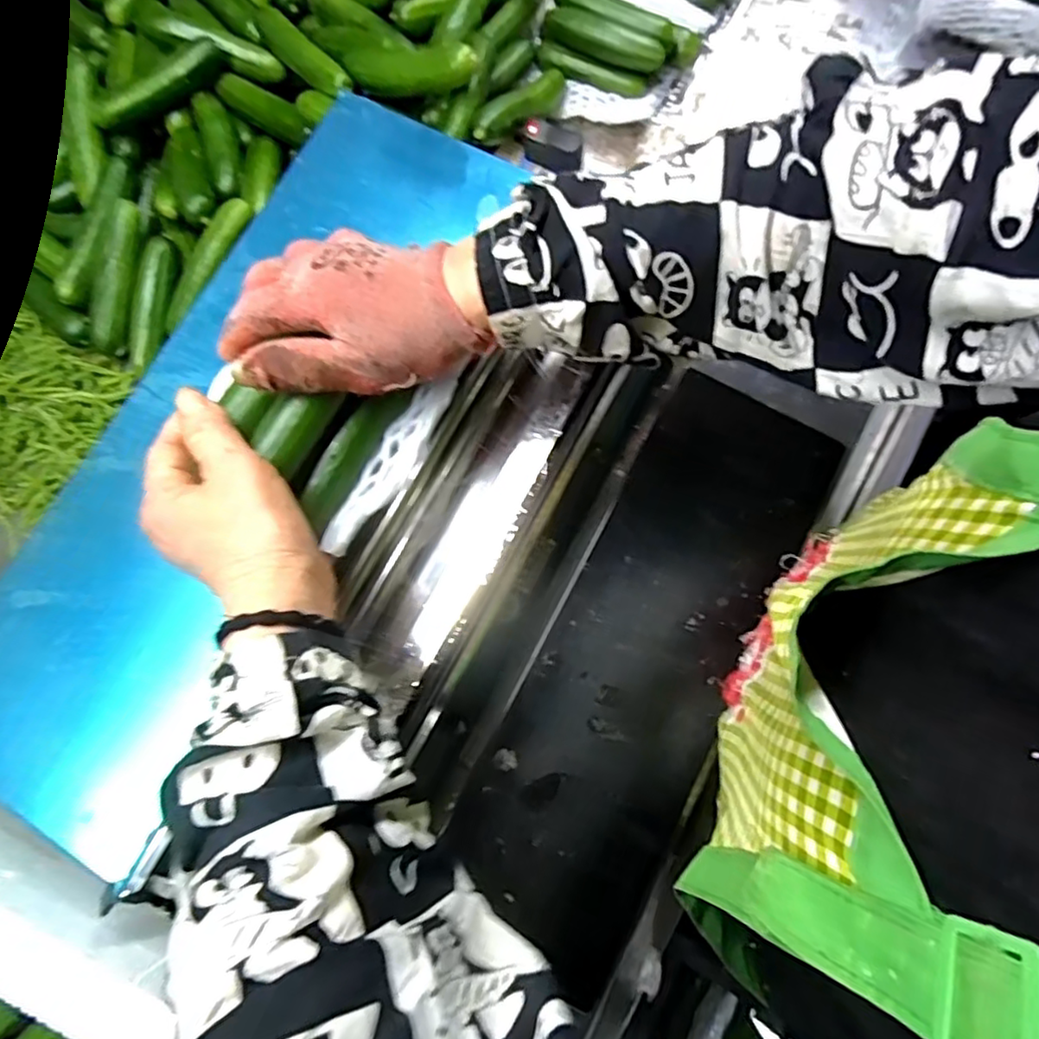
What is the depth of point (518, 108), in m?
0.547
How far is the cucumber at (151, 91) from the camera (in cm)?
54.9
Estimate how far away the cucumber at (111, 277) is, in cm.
54.7
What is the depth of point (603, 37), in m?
0.562
